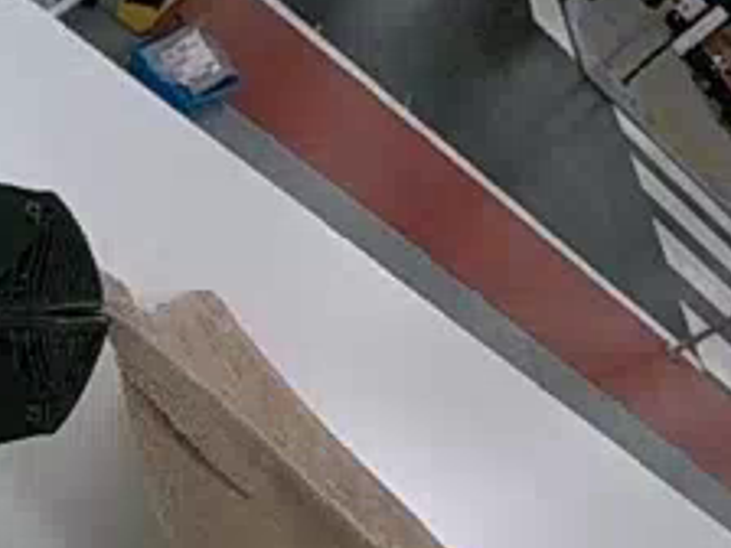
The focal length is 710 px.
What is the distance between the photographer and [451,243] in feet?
8.81

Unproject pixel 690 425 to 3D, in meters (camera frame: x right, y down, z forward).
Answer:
(1.444, 0.678, 3.156)

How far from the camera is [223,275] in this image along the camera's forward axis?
0.52 metres

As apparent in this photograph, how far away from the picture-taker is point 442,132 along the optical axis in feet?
10.86

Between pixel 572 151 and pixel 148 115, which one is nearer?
pixel 148 115

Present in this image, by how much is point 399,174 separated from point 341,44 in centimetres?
78.3

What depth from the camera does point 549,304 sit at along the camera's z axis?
2.94 meters

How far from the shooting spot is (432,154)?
3.08 m

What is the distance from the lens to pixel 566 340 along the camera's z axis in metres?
2.82

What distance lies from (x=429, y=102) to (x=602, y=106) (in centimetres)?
306.2

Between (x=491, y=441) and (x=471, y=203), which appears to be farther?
(x=471, y=203)

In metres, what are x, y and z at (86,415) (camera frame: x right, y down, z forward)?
(-0.155, 0.079, 0.384)

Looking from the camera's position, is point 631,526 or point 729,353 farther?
point 729,353

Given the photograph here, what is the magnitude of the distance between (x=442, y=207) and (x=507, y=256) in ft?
1.21

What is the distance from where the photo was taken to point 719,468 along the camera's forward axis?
10.130 ft

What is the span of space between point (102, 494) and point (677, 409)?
324.6 cm

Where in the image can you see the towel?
[301, 526]

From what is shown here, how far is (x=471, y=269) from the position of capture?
2.66 m
